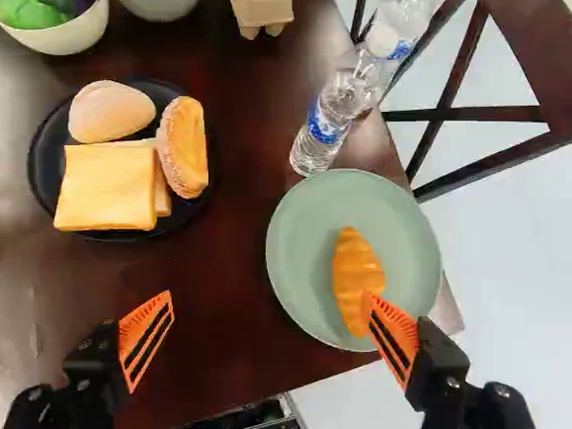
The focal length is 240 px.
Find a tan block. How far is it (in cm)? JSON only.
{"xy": [264, 9], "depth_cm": 36.9}
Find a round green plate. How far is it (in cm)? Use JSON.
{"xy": [316, 224], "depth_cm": 34.6}
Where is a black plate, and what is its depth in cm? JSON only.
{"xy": [43, 149], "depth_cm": 32.0}
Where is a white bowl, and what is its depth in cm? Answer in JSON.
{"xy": [64, 38], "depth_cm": 32.4}
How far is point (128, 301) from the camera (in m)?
0.299
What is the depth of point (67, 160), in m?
0.291
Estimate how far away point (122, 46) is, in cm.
38.1
